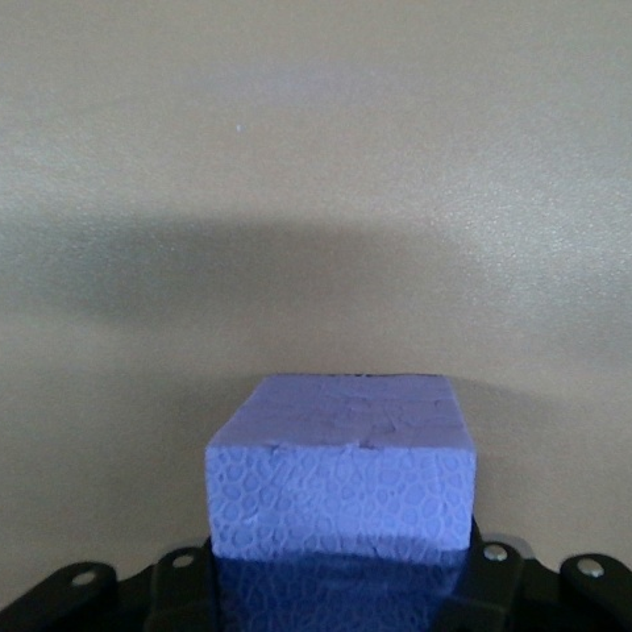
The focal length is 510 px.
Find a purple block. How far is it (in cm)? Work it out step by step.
Position in the image: (328, 464)
Edge pixels: (207, 469), (474, 469)
Size in the image = 474 - 207 = 267 px
Real size ≈ 5.8 cm
Distance from the camera = focal length · real size / size in the image = 510 · 5.8 / 267 = 11.1 cm
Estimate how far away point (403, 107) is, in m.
0.157
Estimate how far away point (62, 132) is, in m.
0.157
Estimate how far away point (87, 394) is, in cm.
16.7
